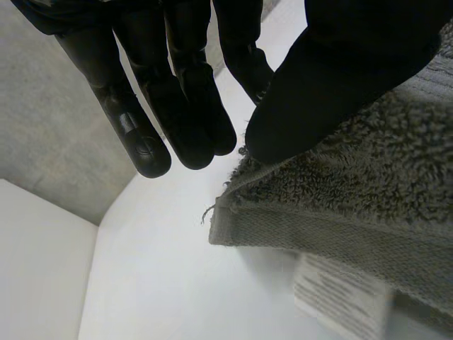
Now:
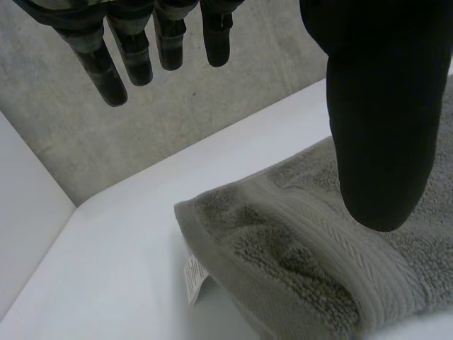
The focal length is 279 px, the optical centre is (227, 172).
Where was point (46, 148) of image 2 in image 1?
[37, 180]
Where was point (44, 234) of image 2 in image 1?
[76, 268]
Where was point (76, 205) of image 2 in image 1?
[97, 224]
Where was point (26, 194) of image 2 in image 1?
[38, 236]
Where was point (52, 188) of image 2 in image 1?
[63, 218]
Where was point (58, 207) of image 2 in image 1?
[79, 235]
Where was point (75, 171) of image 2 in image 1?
[79, 191]
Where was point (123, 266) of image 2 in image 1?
[167, 283]
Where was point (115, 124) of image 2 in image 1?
[94, 125]
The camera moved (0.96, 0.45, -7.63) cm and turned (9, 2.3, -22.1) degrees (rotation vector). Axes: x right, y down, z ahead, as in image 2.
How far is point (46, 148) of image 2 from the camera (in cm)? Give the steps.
In image 1: (37, 180)
Lens distortion: small
Corrected for the turn = (37, 180) rotated by (-9, -2.3, 22.1) degrees = (24, 147)
Disparity in x = 24 - 46 = -22 px
Pixels from centre = 24 - 227 = -203 px
Depth = (focal length * move right - pixels from centre * move ahead) / disparity = (279 * 0.96 - (-203) * (-7.63)) / (-22) = (267.84 - 1548.89) / (-22) = -1281.05 / (-22) = 58.2 cm
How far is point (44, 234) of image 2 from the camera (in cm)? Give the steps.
In image 1: (76, 268)
Lens distortion: small
Corrected for the turn = (76, 268) rotated by (-9, -2.3, 22.1) degrees = (17, 249)
Disparity in x = 17 - 44 = -27 px
Pixels from centre = 17 - 227 = -210 px
Depth = (focal length * move right - pixels from centre * move ahead) / disparity = (279 * 0.96 - (-210) * (-7.63)) / (-27) = (267.84 - 1602.3) / (-27) = -1334.46 / (-27) = 49.4 cm
